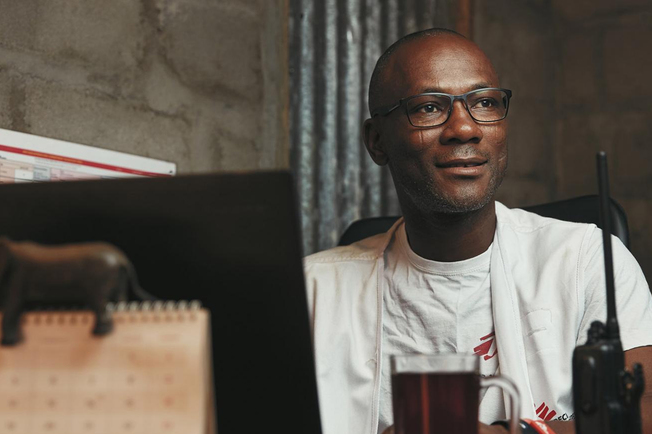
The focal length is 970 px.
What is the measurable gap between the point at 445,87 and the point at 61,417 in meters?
1.12

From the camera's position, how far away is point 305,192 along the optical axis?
2.41 meters

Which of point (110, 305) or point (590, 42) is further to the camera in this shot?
point (590, 42)

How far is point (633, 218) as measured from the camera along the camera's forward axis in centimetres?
297

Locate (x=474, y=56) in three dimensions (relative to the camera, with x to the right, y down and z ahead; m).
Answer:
(0.25, -0.27, 1.65)

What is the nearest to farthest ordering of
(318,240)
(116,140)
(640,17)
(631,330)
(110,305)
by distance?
(110,305)
(631,330)
(116,140)
(318,240)
(640,17)

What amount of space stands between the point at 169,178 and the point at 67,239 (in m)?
0.10

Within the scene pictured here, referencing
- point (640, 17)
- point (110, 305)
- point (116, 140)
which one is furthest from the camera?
point (640, 17)

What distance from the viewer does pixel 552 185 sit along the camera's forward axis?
3148 millimetres

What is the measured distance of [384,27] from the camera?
254cm

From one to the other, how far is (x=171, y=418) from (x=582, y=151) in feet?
8.84

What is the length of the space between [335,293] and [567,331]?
0.39 m

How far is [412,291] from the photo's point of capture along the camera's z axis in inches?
63.7

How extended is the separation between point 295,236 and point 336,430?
91 centimetres

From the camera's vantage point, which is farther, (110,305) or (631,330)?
(631,330)

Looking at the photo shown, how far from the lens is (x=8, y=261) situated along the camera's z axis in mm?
649

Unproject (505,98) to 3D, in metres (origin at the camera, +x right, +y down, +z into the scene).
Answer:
(0.30, -0.20, 1.62)

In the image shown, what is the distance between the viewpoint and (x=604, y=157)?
83 cm

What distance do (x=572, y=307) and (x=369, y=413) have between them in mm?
352

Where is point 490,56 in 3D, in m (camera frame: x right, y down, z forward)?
(0.50, -0.48, 2.91)

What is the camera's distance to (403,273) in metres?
1.65

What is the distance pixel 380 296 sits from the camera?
1600 mm

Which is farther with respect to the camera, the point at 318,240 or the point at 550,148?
the point at 550,148
